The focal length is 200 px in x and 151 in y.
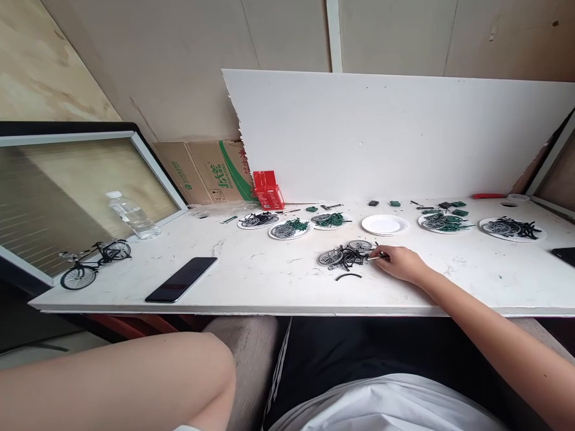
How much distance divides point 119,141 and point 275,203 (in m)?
0.610

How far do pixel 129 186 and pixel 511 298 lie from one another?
4.098ft

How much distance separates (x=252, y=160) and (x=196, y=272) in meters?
0.552

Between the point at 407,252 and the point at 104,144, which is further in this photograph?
the point at 104,144

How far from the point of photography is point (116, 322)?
778mm

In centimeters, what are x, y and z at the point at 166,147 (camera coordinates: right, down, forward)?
(-46.6, -36.1, 95.1)

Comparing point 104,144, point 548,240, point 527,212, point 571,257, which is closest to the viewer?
point 571,257

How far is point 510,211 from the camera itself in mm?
551

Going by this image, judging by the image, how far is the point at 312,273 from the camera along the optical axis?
0.486 metres

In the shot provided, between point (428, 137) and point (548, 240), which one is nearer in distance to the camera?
point (548, 240)

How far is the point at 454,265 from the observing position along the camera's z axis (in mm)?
400

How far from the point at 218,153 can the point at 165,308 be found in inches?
27.06

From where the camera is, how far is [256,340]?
470 mm

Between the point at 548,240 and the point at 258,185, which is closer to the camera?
the point at 548,240

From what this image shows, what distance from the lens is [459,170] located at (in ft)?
2.118

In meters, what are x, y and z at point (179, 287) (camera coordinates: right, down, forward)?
(-0.242, 0.224, 0.548)

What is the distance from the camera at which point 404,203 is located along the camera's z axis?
74.6 centimetres

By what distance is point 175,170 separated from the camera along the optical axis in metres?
1.016

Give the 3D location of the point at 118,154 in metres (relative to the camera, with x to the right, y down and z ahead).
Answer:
(-0.592, -0.297, 0.904)

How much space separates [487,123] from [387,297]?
76.0cm

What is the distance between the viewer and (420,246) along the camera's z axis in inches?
18.88

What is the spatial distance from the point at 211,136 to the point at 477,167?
1006 millimetres

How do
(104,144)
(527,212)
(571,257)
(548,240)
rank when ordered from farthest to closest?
(104,144) → (527,212) → (548,240) → (571,257)
